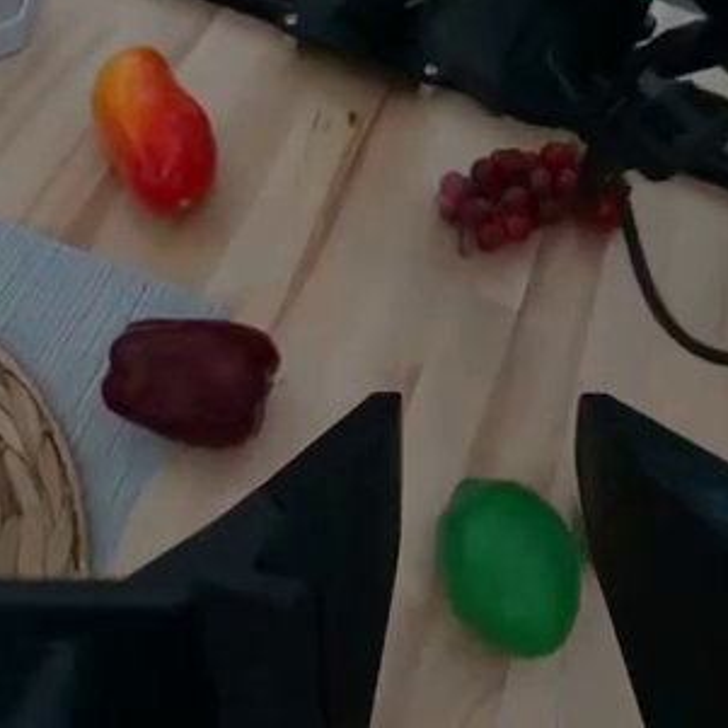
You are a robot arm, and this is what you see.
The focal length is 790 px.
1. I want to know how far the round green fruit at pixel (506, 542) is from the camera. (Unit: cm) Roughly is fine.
Roughly 37 cm
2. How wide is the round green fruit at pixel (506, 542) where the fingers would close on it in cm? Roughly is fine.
Roughly 7 cm
